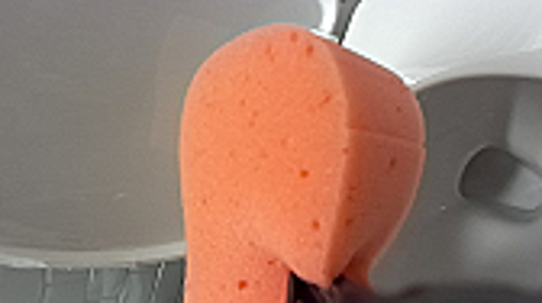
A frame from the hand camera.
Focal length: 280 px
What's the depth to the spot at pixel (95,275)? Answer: 25.7 in.
